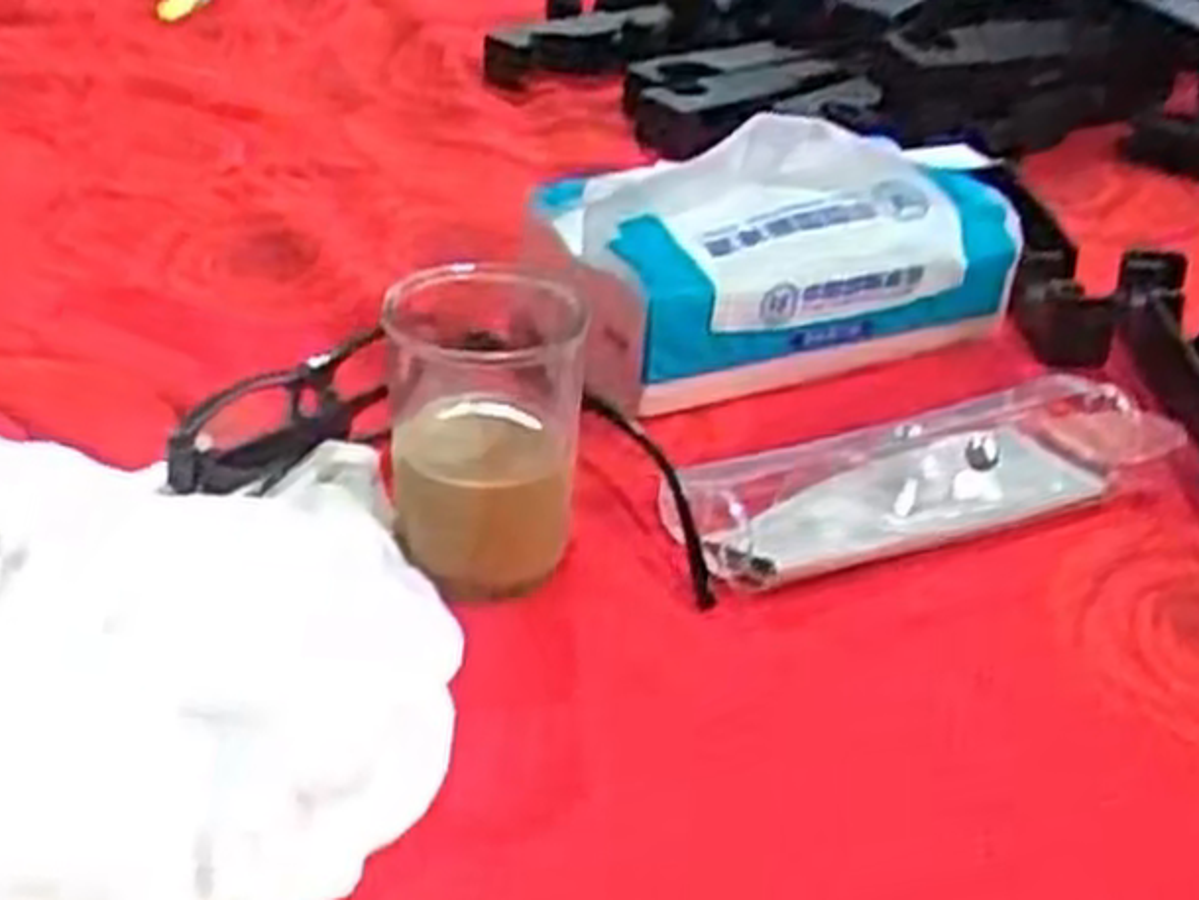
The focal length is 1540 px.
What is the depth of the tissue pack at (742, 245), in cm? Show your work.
Edge pixels: (549, 268), (985, 160)
True span ≈ 15.8 cm
Span in pixels = √((985 − 549)² + (268 − 160)²) = 449 px
Distance = focal length × true span / span in pixels = 1540 × 15.8 / 449 = 54.2 cm
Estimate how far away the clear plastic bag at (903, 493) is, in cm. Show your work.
Edge pixels: (704, 556), (1185, 430)
True span ≈ 15.4 cm
Span in pixels = √((1185 − 704)² + (556 − 430)²) = 497 px
Distance = focal length × true span / span in pixels = 1540 × 15.4 / 497 = 47.7 cm
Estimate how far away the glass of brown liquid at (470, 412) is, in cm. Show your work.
Edge pixels: (483, 264), (483, 600)
True span ≈ 9.2 cm
Span in pixels = 600 − 264 = 336 px
Distance = focal length × true span / span in pixels = 1540 × 9.2 / 336 = 42.2 cm
